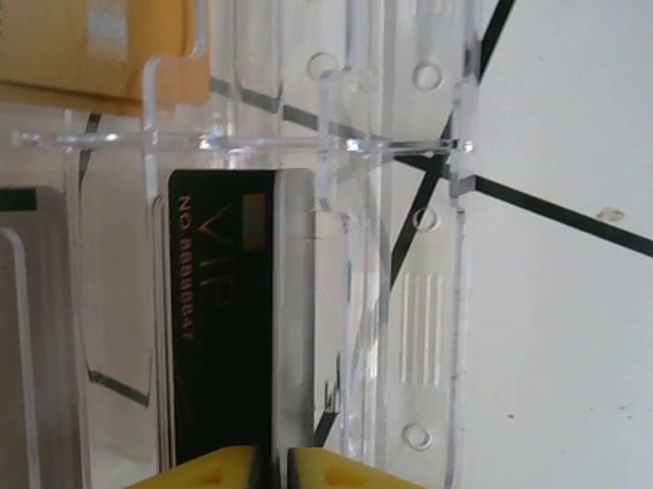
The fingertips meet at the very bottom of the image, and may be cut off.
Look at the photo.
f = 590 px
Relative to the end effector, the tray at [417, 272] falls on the right.
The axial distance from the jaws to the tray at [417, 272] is 7.2cm.
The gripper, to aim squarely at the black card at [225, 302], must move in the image up.
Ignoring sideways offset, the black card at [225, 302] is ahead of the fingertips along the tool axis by 2.3cm.
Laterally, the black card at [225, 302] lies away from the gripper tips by 0.9cm to the left.
